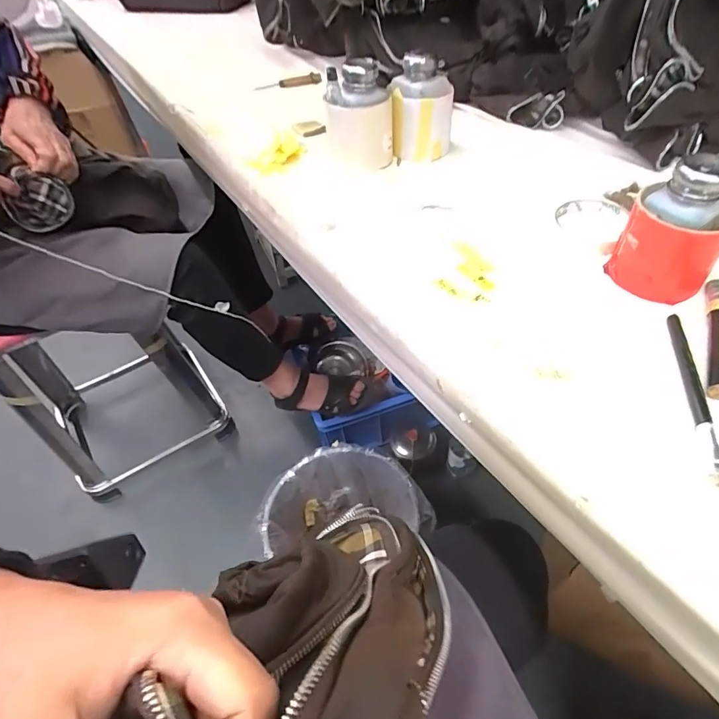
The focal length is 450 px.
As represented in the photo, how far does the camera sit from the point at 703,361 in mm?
313

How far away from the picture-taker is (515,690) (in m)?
0.347

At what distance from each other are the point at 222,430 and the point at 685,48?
3.889ft

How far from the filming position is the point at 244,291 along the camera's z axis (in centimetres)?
107.4

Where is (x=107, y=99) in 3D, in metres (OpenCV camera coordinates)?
(-0.770, -0.797, 1.521)

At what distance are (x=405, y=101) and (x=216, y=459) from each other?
103.4cm

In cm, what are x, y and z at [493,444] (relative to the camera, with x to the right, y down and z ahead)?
(10.2, 6.5, 32.6)

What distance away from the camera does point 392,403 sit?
105.3 centimetres

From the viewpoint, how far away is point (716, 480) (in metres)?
0.247

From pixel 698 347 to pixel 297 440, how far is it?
108.1cm

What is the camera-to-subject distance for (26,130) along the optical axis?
2.244 ft

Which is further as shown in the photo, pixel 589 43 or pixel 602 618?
pixel 602 618

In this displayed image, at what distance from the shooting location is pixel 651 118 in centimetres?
51.2

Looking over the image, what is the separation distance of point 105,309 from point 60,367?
734mm

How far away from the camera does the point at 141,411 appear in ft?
4.734

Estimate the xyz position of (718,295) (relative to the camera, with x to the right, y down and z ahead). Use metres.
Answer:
(0.313, -0.055, 0.365)

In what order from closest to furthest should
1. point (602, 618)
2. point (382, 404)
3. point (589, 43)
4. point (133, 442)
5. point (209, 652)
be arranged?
point (209, 652) < point (589, 43) < point (602, 618) < point (382, 404) < point (133, 442)

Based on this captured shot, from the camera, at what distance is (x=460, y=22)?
2.381 ft

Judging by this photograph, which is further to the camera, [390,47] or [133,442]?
[133,442]

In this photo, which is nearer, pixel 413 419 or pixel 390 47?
pixel 390 47

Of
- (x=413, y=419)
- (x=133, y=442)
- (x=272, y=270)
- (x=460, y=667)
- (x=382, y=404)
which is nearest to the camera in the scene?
(x=460, y=667)

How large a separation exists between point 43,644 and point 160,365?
38.49 inches

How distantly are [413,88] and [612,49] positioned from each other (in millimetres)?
232
